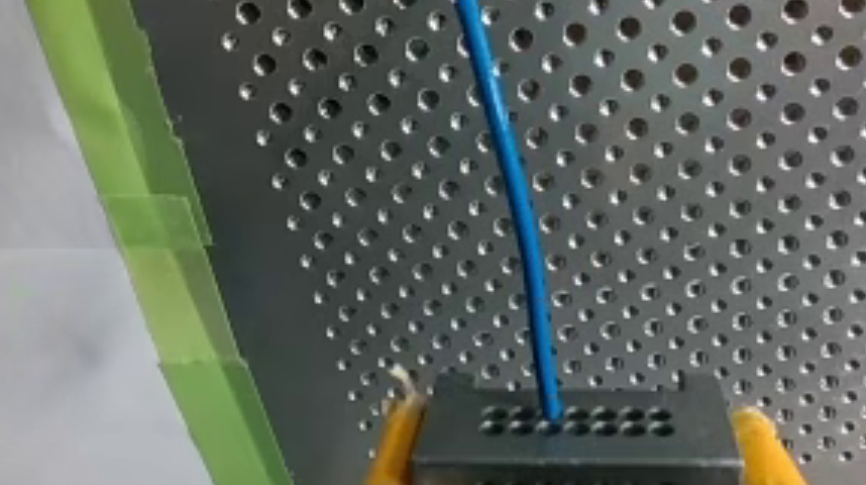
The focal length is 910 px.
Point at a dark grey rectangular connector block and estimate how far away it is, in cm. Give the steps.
Pixel: (637, 462)
Edges: (416, 451), (737, 451)
Span in the image = 737 - 416 = 321 px
Physical span ≈ 4.4 cm
Depth = focal length · physical span / span in the image = 910 · 4.4 / 321 = 12.5 cm
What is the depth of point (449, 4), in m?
0.334
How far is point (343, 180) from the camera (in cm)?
38.0
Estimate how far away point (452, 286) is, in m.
0.414
